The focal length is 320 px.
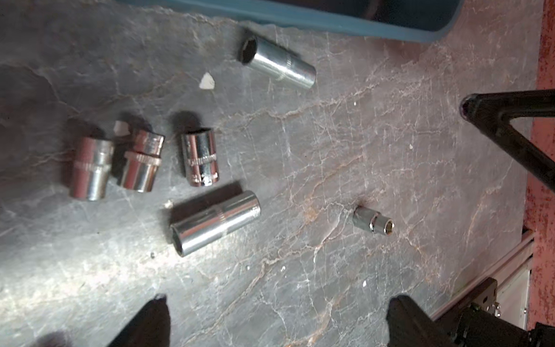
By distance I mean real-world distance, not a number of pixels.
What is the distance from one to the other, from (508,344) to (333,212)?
281 millimetres

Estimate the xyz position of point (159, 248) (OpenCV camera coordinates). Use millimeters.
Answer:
(-61, 35, 172)

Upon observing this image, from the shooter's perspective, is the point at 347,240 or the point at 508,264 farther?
the point at 508,264

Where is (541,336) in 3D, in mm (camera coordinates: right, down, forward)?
(280, 158, 365)

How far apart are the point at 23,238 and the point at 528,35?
64.0cm

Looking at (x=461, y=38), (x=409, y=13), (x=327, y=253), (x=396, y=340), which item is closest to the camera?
(x=396, y=340)

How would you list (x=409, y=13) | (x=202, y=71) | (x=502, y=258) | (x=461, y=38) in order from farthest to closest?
(x=502, y=258) → (x=461, y=38) → (x=409, y=13) → (x=202, y=71)

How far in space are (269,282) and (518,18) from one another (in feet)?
1.626

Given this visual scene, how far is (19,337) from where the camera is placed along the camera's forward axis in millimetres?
142

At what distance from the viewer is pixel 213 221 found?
0.172 metres

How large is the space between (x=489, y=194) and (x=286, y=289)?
368 millimetres

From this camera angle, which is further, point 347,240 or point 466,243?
point 466,243

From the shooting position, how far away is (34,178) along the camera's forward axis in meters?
0.133

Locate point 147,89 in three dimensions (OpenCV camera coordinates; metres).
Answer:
(-0.063, -0.038, 0.152)

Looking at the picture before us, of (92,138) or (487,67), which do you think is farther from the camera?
(487,67)

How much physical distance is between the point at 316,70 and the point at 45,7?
154mm

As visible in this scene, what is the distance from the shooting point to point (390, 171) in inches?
11.61

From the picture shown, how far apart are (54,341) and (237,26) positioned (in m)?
0.165

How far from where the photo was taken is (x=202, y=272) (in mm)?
191

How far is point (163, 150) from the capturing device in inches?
6.42

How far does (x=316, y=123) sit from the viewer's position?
0.746 ft

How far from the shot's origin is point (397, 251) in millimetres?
325

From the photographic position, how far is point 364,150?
0.266m
